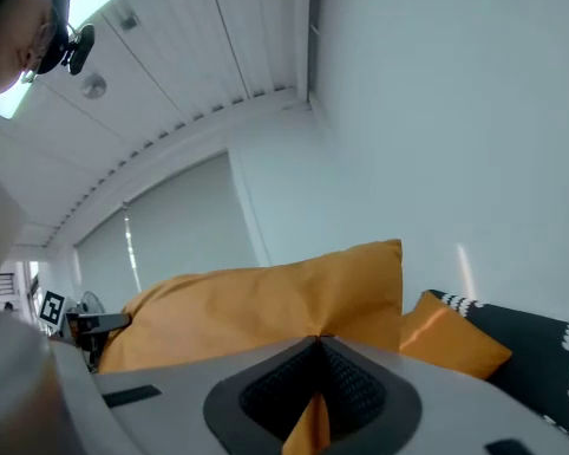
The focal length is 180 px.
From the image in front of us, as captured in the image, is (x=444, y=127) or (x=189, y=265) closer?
(x=444, y=127)

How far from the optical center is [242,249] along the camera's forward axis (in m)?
1.99

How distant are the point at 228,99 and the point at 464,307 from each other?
2711mm

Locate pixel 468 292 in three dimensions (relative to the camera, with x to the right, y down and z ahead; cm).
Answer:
(69.0, 23.9, 42.8)

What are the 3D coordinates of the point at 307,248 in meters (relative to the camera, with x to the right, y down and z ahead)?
(0.218, 0.204, 1.690)

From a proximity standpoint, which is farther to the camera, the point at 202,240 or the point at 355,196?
the point at 202,240

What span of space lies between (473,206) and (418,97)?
0.44 metres

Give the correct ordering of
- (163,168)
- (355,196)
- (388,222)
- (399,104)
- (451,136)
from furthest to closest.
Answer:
(163,168)
(355,196)
(388,222)
(399,104)
(451,136)

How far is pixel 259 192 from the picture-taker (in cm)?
184.6

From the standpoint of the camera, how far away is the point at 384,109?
0.68 meters

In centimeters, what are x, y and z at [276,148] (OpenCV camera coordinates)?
(-10.1, -86.2, 189.9)

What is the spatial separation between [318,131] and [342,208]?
3.065 feet

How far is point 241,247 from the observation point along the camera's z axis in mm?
1996

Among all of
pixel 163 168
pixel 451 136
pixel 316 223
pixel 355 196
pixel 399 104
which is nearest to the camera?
pixel 451 136

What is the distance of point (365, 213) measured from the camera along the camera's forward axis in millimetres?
1270

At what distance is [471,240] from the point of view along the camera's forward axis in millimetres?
403

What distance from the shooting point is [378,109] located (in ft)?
2.36

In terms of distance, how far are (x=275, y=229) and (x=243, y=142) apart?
1071 mm

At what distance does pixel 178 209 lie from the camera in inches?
85.71

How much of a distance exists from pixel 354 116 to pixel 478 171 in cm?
86.1

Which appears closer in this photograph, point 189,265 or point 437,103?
point 437,103

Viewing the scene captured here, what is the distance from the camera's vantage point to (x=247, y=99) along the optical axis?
200.3 centimetres

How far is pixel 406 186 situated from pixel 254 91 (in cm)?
210.1
